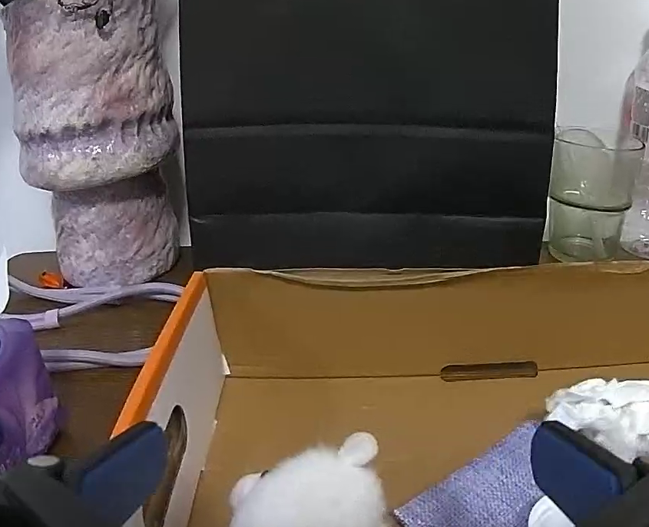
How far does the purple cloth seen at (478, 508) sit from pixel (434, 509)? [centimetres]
1.9 cm
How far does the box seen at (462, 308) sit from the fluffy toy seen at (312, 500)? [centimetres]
15.7 cm
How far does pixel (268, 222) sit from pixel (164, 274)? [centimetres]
11.9 cm
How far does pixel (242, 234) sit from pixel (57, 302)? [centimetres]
16.9 cm
